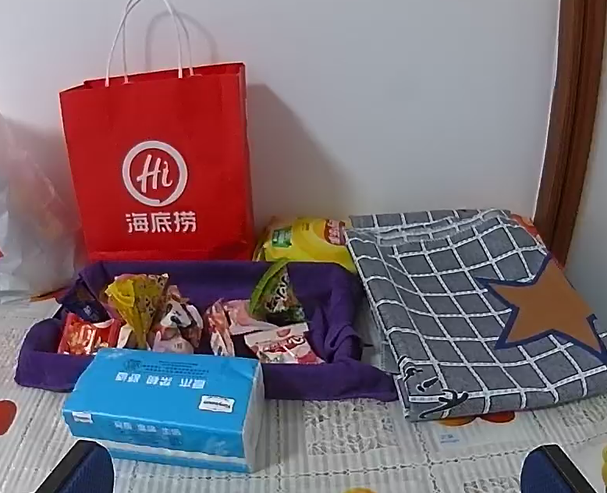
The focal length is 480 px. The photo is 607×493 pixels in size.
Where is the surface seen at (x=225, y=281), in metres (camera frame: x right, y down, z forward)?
(-0.098, 0.043, 0.604)

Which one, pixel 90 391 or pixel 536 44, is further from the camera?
pixel 536 44

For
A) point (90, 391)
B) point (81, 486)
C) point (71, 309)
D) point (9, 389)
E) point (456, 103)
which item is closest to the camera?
point (81, 486)

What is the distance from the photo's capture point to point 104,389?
356mm

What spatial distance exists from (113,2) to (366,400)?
59.3 cm

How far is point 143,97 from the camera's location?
523 millimetres

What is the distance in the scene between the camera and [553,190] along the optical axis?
681 millimetres

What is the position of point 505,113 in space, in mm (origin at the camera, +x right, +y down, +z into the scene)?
(299, -207, 663)

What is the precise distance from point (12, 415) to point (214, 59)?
50.0 centimetres

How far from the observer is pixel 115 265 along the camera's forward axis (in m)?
0.609

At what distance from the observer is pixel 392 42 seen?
2.022ft

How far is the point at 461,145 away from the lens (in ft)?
2.248

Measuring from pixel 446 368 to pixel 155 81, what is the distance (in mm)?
436

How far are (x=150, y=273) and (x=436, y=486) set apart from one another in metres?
0.438

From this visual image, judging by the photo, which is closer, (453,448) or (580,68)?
(453,448)

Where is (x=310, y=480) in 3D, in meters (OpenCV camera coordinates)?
(0.005, 0.181, 0.345)

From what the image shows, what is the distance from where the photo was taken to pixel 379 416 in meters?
0.407

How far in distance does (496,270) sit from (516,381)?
0.195 meters

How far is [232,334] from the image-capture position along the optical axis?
0.487 m

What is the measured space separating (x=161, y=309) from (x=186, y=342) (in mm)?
43

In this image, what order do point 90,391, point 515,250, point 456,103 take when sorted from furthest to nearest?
point 456,103 → point 515,250 → point 90,391

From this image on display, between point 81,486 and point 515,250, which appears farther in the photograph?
point 515,250

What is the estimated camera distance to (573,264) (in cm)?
68.4
